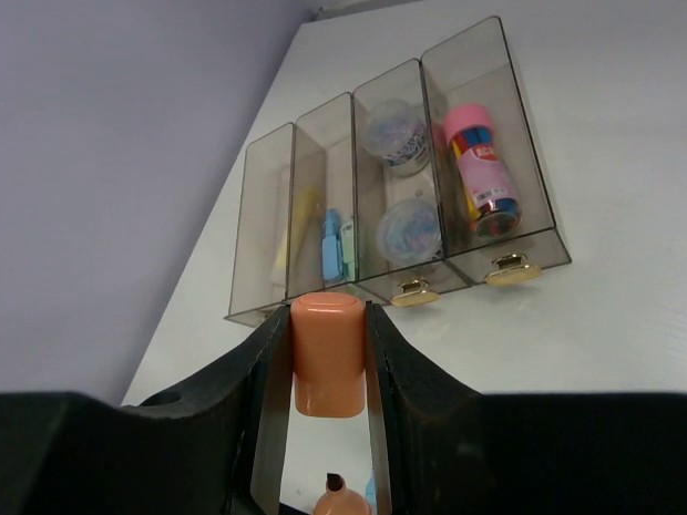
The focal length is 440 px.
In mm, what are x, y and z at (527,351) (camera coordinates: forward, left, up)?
(325, -138, -71)

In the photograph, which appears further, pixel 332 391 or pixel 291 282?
pixel 291 282

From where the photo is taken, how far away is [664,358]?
0.905ft

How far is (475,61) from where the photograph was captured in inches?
16.95

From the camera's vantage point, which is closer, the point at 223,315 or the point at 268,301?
the point at 268,301

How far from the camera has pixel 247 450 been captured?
0.243 feet

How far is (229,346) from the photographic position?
0.523 meters

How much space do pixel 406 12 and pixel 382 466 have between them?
1.979 ft

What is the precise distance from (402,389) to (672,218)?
317 millimetres

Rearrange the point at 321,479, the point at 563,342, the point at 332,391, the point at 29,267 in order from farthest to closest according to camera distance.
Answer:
the point at 29,267 > the point at 321,479 > the point at 563,342 > the point at 332,391

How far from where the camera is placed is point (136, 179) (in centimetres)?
58.8

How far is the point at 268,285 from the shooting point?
0.504 m

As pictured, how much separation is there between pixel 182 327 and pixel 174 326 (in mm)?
19

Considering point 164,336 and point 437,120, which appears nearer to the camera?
point 437,120

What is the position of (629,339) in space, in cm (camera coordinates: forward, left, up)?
(29.0, -19.3, -5.5)

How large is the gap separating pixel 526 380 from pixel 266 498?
0.278 meters

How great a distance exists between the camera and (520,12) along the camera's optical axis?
1.476 feet

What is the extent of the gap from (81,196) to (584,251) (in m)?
0.556

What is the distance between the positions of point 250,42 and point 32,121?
0.325 m

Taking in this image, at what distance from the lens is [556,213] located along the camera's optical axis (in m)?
0.351

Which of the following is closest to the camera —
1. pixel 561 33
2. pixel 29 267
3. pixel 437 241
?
pixel 437 241

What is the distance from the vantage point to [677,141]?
31.8 centimetres

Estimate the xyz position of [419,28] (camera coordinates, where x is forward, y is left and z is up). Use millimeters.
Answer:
(534, -93, 281)
